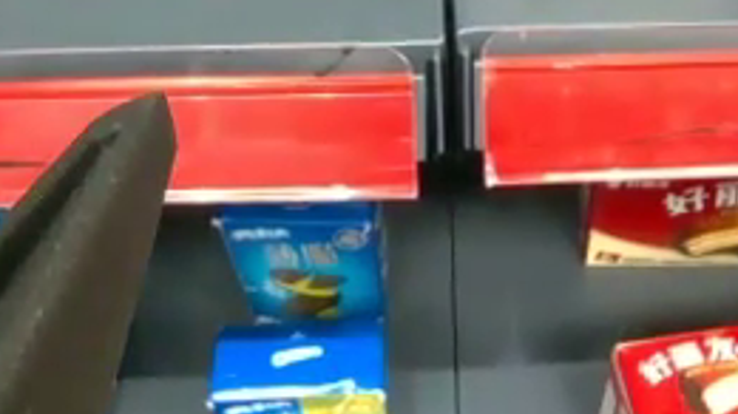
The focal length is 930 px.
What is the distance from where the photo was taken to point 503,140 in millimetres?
276

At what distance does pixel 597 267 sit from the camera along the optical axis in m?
0.726

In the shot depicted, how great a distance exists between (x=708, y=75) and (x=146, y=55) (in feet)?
0.549

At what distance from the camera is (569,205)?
0.760 metres

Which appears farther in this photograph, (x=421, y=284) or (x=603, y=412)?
(x=421, y=284)

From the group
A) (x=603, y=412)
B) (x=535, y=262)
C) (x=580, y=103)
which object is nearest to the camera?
(x=580, y=103)

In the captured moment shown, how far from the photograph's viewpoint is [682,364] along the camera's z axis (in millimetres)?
550

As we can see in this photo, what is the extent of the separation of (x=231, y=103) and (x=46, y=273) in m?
0.189

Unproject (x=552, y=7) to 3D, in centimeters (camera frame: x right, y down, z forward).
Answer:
(5.6, -6.1, 27.5)

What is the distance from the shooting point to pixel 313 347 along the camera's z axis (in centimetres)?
56.3

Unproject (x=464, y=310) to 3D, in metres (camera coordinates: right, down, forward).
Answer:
(0.076, 0.080, 0.721)

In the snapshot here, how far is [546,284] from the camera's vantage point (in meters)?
0.724

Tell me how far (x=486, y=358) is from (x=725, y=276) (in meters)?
0.200

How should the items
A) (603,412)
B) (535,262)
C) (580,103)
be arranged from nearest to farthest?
(580,103)
(603,412)
(535,262)

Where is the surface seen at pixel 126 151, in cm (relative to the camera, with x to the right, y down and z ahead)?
(-2.8, -0.7, 11.1)

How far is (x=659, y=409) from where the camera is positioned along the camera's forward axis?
1.765 ft

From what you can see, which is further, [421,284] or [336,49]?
[421,284]

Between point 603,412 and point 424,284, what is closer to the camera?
point 603,412

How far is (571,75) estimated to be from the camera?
0.264 metres

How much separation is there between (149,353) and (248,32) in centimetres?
49.6

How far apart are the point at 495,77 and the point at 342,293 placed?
16.60 inches

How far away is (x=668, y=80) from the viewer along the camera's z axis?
10.33 inches

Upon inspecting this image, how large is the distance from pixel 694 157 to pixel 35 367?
0.752 ft
